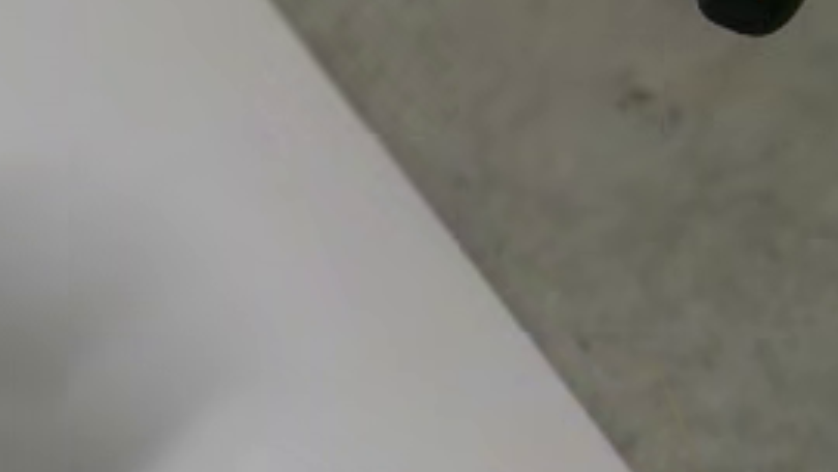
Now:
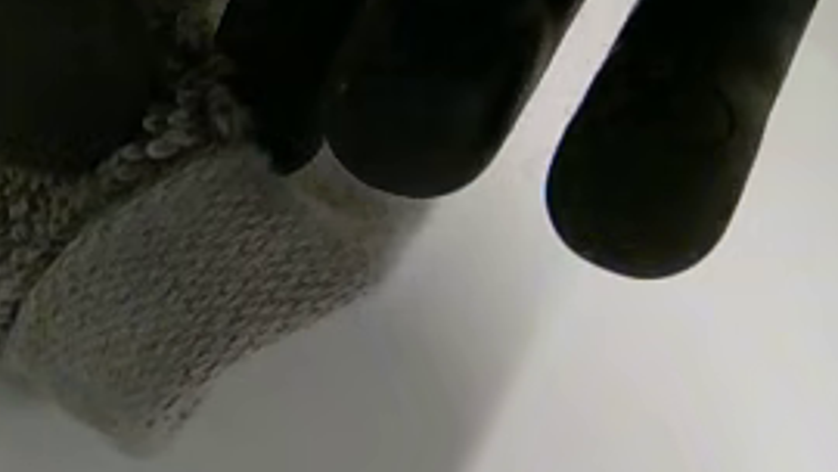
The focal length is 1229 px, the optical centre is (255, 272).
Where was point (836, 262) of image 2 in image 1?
out of view
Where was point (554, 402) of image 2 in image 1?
out of view
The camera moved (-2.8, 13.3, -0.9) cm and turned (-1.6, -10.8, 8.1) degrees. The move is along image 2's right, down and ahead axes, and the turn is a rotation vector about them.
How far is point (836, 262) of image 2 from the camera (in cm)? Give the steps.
Match in image 1: out of view, so can't triangulate
Depth by eye ~ 32.2 cm
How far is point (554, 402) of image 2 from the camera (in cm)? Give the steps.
Match in image 1: out of view, so can't triangulate
Depth by eye ~ 21.6 cm
